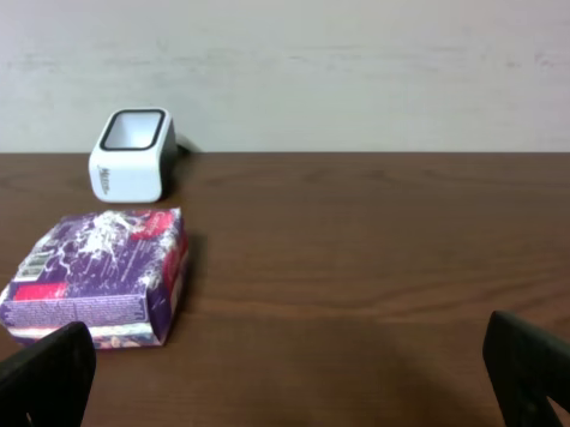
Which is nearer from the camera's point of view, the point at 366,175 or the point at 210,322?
the point at 210,322

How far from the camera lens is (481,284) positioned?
13.57 inches

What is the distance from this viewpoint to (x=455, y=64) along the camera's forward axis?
53.5 centimetres

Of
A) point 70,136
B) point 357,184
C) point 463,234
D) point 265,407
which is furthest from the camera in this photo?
point 70,136

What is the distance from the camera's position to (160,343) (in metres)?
0.289

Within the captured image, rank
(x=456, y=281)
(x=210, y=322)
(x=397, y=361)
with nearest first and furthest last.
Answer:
1. (x=397, y=361)
2. (x=210, y=322)
3. (x=456, y=281)

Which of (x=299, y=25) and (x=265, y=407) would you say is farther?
(x=299, y=25)

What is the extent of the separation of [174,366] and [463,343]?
21.4 centimetres

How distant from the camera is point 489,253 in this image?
1.251ft

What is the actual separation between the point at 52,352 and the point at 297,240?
13.20 inches

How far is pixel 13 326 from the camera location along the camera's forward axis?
0.273m

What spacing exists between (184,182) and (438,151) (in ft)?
1.262

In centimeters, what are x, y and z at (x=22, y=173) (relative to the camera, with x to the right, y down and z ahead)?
(-38.8, -5.9, 56.6)

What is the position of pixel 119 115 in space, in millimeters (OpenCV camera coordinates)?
(-218, -129, 508)

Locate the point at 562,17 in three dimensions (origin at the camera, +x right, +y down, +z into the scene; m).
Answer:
(0.358, -0.254, 0.501)

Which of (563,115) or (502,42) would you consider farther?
(563,115)

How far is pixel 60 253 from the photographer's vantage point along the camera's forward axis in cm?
29.8

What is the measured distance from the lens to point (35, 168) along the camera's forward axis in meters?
0.582

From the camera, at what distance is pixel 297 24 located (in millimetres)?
518

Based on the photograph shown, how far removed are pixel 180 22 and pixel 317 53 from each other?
19.0cm

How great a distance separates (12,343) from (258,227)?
0.793 ft

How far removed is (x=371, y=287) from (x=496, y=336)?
258mm

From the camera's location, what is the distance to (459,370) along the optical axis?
271mm
